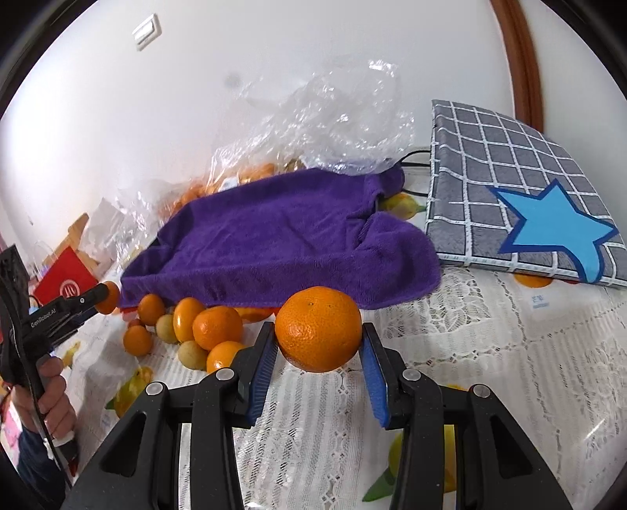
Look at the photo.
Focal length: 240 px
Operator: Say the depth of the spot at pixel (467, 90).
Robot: 13.0 inches.
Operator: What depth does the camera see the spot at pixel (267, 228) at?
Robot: 11.5 inches.
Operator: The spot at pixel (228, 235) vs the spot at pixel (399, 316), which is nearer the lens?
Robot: The spot at pixel (399, 316).
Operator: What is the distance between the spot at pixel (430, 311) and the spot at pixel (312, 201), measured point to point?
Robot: 8.5 inches.
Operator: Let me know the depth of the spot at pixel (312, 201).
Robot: 12.3 inches.
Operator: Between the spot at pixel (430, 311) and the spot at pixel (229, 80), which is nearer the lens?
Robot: The spot at pixel (430, 311).
